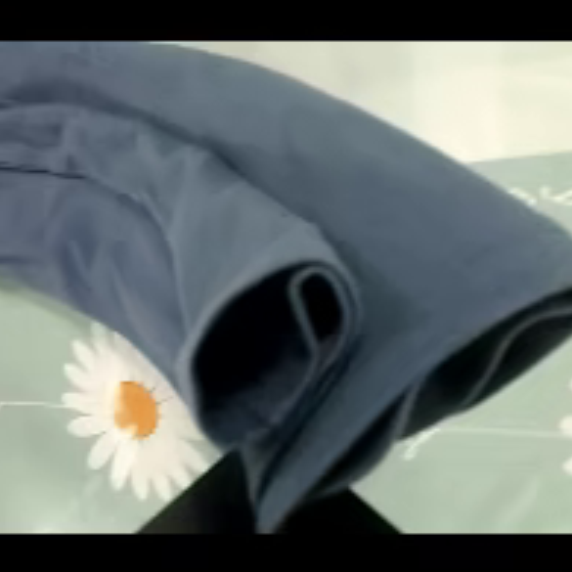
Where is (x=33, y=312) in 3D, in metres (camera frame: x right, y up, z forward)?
(-0.174, -0.018, 0.456)

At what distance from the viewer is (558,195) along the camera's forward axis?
323 mm

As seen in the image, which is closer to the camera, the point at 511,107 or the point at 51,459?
the point at 511,107

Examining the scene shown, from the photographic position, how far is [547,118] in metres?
0.320

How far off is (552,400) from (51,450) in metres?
0.337

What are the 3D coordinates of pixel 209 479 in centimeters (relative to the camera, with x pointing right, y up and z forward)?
(-1.8, -4.6, 15.8)

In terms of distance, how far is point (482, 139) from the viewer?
1.091 feet

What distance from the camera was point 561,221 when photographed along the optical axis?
323mm

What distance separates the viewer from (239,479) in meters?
0.156

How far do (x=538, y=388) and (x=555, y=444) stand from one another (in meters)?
0.030

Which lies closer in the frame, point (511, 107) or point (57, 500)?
point (511, 107)

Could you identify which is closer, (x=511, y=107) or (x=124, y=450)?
(x=511, y=107)

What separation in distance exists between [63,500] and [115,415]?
88mm

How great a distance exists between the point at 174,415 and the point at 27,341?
4.87 inches

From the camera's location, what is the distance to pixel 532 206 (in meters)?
0.326

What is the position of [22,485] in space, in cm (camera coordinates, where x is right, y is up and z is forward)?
(-19.7, -14.9, 48.8)

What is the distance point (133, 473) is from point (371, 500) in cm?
16.7

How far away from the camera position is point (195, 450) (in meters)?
0.425

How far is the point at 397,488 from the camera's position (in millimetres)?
375

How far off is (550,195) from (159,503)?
1.004ft

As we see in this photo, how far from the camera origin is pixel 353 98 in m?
0.353
